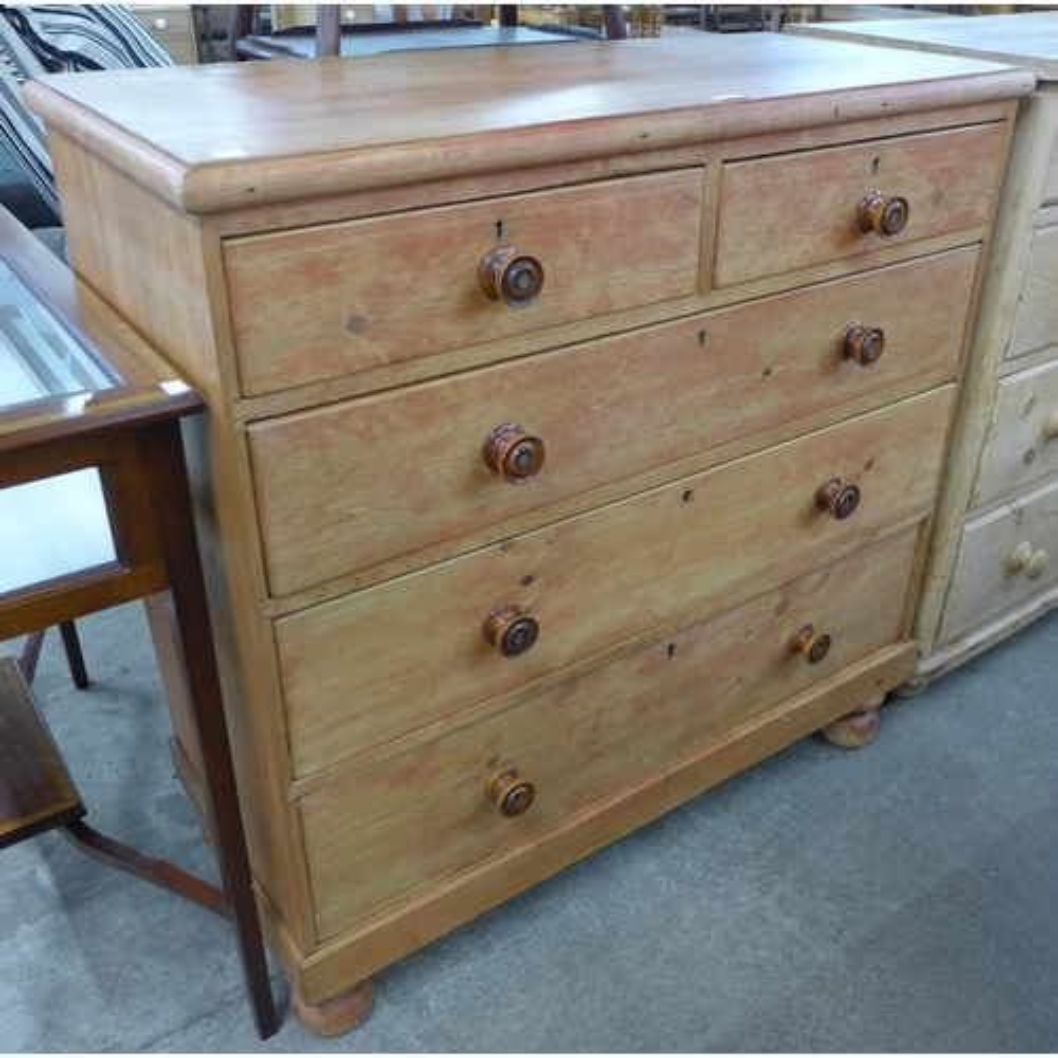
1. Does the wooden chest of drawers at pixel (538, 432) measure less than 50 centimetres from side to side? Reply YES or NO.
NO
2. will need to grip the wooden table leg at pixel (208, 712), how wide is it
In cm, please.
3 centimetres
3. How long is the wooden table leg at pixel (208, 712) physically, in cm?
69 centimetres
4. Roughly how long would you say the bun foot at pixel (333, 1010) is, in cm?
10 centimetres
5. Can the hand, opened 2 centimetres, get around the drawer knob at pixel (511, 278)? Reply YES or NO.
NO
